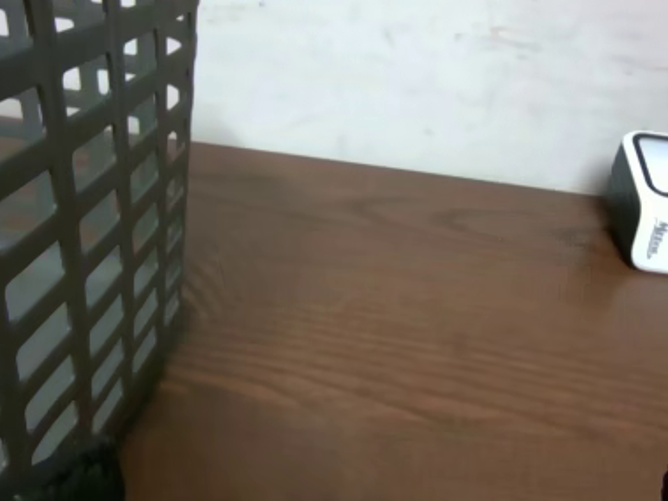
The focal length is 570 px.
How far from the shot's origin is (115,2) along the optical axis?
187mm

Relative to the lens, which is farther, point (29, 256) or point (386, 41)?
point (386, 41)

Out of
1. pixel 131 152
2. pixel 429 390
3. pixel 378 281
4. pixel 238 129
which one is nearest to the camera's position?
pixel 131 152

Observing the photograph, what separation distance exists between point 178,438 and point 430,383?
0.145 meters

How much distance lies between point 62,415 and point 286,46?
442 mm

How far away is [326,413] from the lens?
317 millimetres

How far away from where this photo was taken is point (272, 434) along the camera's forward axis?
304 millimetres

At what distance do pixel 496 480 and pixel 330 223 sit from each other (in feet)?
0.888

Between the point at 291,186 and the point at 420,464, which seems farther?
the point at 291,186

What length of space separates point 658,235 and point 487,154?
0.650 ft

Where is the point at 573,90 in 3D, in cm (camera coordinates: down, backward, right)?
(-15.6, -54.1, 23.4)

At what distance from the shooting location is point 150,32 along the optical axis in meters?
0.225

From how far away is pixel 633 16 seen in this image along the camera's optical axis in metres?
0.500

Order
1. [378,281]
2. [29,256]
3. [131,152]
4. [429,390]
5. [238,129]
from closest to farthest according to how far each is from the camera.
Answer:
[29,256], [131,152], [429,390], [378,281], [238,129]

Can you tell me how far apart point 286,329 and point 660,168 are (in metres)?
0.346

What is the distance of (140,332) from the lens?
29.0cm

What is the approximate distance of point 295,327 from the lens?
37.8cm

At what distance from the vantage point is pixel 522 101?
1.818 feet

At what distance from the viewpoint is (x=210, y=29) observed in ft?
1.887

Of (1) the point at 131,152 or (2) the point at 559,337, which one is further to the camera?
(2) the point at 559,337

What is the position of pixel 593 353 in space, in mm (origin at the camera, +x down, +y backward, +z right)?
(70, -371, 176)

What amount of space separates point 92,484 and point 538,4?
1.776 feet

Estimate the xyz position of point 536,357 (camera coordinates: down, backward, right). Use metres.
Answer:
(0.071, -0.366, 0.135)
